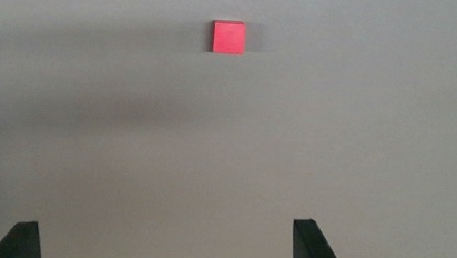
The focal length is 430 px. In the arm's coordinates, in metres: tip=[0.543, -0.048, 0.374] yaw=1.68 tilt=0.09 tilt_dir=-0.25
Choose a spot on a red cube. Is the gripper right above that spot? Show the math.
Red cube: pixel (226, 36)
Going straight down, the gripper lands at: (193, 58)
Error right in the image ≈ 0.040 m
Error up in the image ≈ 0.031 m
Image right, in the arm's axes = (cos(yaw), sin(yaw)) = (cos(1.68), sin(1.68)) = (-0.109, 0.994)
Image up, in the arm's axes = (-sin(yaw), cos(yaw)) = (-0.994, -0.109)
Move = error right × image right + error up × image up = 0.040 × (-0.109, 0.994) + 0.031 × (-0.994, -0.109) = (-0.035, 0.036) m
New position = tip + move = (0.543, -0.048) + (-0.035, 0.036) = (0.508, -0.012) m
Length of the move = √((-0.035)² + 0.036²) = 0.050 m
Lined up (within 0.02 m)? 0.050 ≥ 0.02, so no
